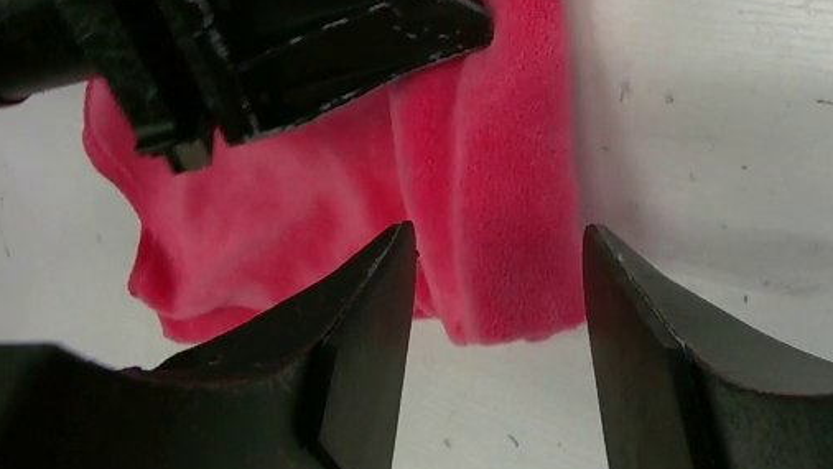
If the end effector travels 30 millimetres straight along where it's pointed, does it stop short of the pink-red towel at x=455, y=150?
Yes.

Right or left: which way to slide the gripper toward the pink-red towel at x=455, y=150?
Left.

